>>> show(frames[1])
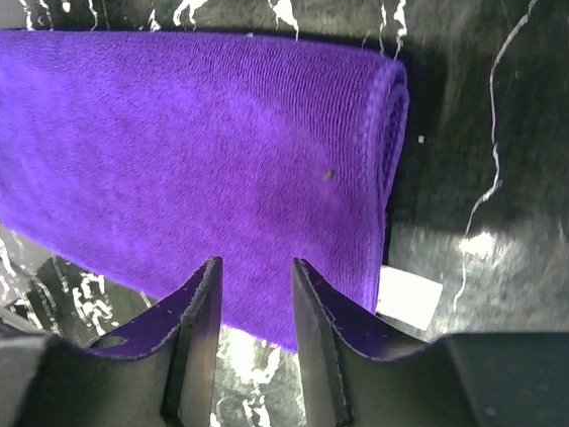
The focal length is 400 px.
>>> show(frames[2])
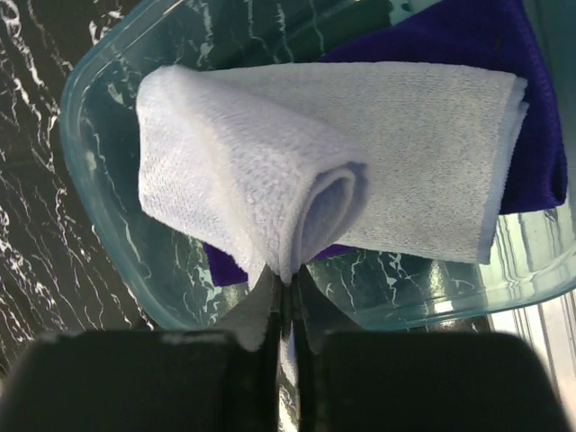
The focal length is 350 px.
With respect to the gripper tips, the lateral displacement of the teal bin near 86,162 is 17.1cm left.
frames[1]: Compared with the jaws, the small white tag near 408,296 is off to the right.
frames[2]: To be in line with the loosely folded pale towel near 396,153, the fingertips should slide 6.6cm right.
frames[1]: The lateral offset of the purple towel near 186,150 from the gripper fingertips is 3.0cm left.
